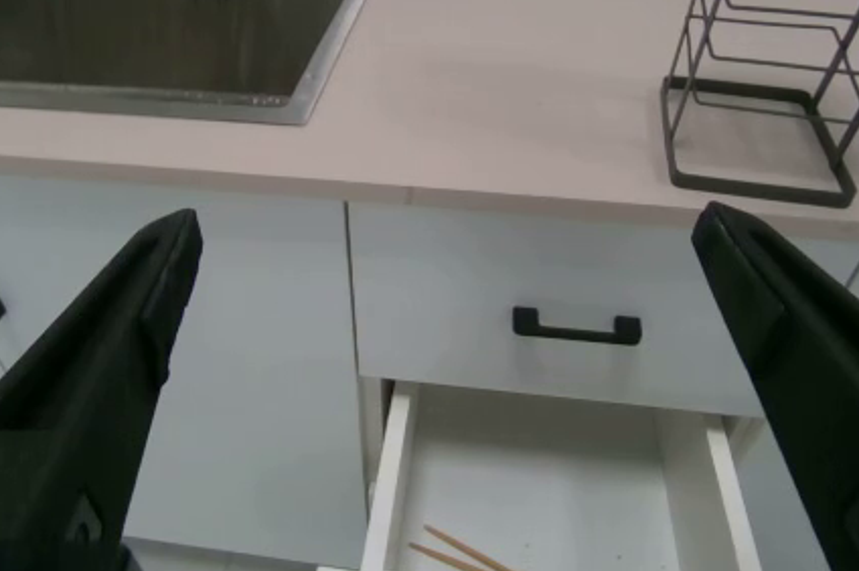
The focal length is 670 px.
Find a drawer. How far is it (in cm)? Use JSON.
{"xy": [580, 486], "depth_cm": 71.5}
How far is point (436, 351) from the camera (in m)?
0.571
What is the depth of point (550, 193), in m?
0.439
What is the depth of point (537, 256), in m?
0.489
